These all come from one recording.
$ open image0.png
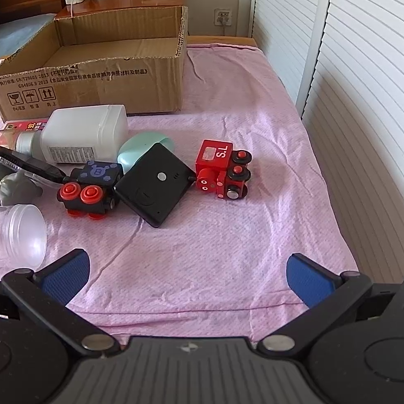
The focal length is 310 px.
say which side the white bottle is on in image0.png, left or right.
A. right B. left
B
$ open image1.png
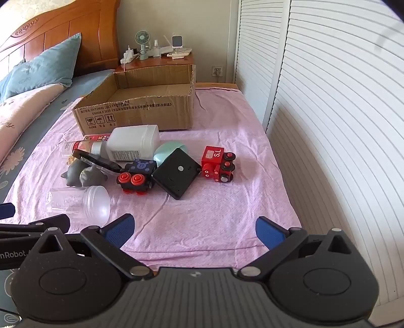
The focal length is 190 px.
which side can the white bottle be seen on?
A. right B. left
B
